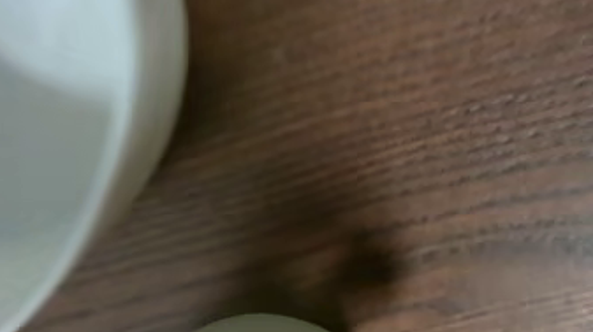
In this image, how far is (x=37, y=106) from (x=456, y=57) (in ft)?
0.293

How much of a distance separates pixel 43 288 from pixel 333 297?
0.061m

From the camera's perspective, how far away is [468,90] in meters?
0.113

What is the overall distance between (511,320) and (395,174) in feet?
0.131

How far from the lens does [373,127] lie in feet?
0.385

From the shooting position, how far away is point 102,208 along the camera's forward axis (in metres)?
0.083

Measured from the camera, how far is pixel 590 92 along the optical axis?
0.354 ft

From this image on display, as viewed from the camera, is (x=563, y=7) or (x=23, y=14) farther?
(x=23, y=14)

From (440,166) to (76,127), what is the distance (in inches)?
3.06

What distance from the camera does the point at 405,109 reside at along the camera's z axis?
0.379 ft

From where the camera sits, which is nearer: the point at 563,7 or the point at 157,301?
the point at 563,7

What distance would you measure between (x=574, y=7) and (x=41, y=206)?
11.7 centimetres

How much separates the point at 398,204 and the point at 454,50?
33 millimetres

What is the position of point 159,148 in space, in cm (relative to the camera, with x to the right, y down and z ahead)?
(-2.7, -0.3, 11.7)

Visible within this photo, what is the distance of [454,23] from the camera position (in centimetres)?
11.2

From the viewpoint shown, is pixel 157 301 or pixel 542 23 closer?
pixel 542 23

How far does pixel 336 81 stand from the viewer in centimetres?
11.8

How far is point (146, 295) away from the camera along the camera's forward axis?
13.2 cm

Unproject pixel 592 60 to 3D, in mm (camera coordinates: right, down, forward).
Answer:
(58, -21, 107)

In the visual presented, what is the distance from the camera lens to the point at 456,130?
0.374 feet

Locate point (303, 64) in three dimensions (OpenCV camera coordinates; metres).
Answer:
(0.002, -0.021, 0.119)
